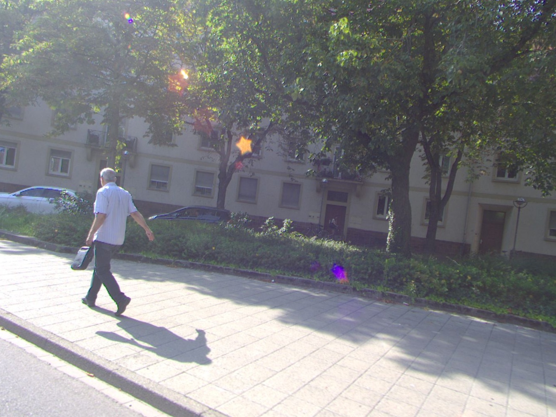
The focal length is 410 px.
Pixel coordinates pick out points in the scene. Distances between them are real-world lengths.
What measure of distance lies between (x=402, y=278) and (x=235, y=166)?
57.4 feet

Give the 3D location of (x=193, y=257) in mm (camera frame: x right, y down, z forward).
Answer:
(-1751, 970, 8427)

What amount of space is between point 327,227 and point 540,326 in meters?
21.3

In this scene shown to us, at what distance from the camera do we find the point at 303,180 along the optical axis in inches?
1094

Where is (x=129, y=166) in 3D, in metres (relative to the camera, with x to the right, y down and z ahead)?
(-9.87, -2.70, 27.08)

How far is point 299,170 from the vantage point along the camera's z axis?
2783 centimetres

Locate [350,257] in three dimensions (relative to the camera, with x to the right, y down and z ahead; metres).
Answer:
(1.60, 1.06, 9.08)

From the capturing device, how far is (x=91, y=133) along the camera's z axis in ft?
84.3

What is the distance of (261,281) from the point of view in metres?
7.75

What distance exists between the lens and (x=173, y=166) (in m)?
27.6

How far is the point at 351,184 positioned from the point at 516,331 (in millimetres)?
21322

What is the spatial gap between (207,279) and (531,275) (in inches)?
262

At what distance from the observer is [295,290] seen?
722 centimetres

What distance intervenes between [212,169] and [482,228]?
57.9 ft

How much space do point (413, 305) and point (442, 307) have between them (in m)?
0.55

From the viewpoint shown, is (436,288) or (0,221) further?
(0,221)

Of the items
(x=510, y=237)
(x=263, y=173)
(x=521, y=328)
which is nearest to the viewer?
(x=521, y=328)

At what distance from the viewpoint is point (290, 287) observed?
24.6ft

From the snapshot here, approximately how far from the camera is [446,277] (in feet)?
24.0

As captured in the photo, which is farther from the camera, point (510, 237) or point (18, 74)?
point (510, 237)

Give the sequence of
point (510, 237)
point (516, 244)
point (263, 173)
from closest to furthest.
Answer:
point (516, 244) → point (510, 237) → point (263, 173)

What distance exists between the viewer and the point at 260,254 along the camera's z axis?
8.39 m

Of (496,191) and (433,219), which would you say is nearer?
(433,219)
